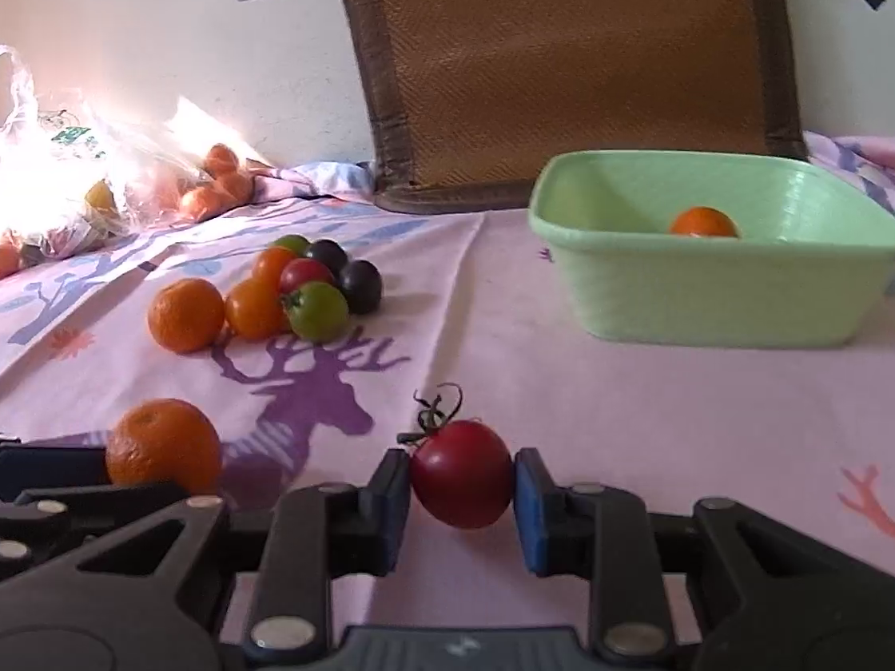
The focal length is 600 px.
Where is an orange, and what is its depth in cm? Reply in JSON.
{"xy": [702, 221], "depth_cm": 26.5}
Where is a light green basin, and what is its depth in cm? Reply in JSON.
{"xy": [717, 273], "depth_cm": 21.3}
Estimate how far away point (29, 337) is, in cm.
31.0
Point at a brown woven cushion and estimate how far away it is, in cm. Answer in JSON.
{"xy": [569, 17], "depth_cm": 45.1}
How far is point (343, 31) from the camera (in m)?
0.503
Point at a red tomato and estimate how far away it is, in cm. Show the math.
Location: (461, 483)
Opposite edges: (429, 436), (501, 516)
Span in the image = sqrt((501 - 429)^2 + (516 - 436)^2) = 108 px
True span: about 2.5 cm
Depth = focal length * true span / span in the image = 600 * 2.5 / 108 = 13.9 cm
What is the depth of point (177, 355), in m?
0.276
